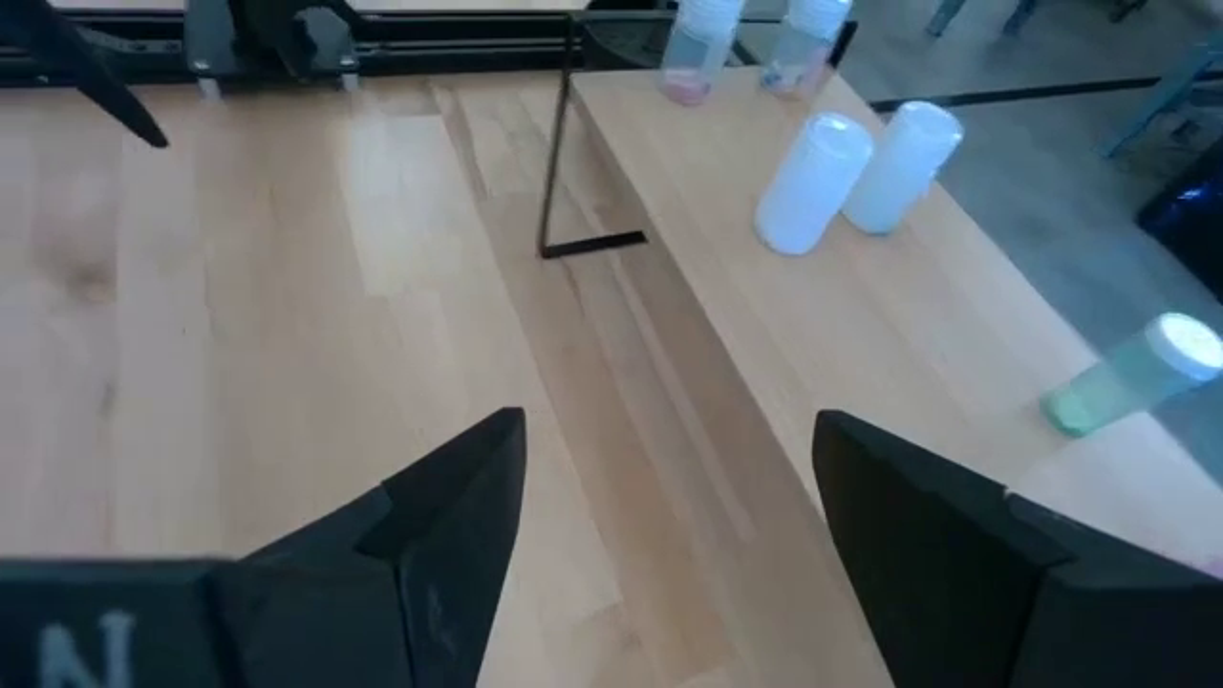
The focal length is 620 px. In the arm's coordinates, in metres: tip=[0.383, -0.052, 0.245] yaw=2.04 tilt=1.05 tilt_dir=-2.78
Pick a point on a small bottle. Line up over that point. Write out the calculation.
Small bottle: at (1170, 360)
Going straight down, the gripper lands: below the image
Gap right in the image ≈ 0.216 m
Gap up in the image ≈ 0.087 m
Image right, in the arm's axes = (cos(yaw), sin(yaw)) = (cos(2.04), sin(2.04)) = (-0.452, 0.892)
Image up, in the arm's axes = (-sin(yaw), cos(yaw)) = (-0.892, -0.452)
Move = gap right · image right + gap up · image up = 0.216 · (-0.452, 0.892) + 0.087 · (-0.892, -0.452) = (-0.175, 0.153) m
Target = tip + move = (0.383, -0.052) + (-0.175, 0.153) = (0.208, 0.101) m
Distance to move = √((-0.175)² + 0.153²) = 0.232 m
Lined up before the move (within 0.02 m)? 0.232 ≥ 0.02, so no
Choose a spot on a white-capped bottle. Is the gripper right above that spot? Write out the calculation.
White-capped bottle: at (923, 134)
Going straight down, the gripper lands: below the image
Gap right in the image ≈ 0.148 m
Gap up in the image ≈ 0.205 m
Image right, in the arm's axes = (cos(yaw), sin(yaw)) = (cos(2.04), sin(2.04)) = (-0.452, 0.892)
Image up, in the arm's axes = (-sin(yaw), cos(yaw)) = (-0.892, -0.452)
Move = gap right · image right + gap up · image up = 0.148 · (-0.452, 0.892) + 0.205 · (-0.892, -0.452) = (-0.250, 0.039) m
Target = tip + move = (0.383, -0.052) + (-0.250, 0.039) = (0.133, -0.013) m
Distance to move = √((-0.250)² + 0.039²) = 0.253 m
Lined up (within 0.02 m)? 0.253 ≥ 0.02, so no
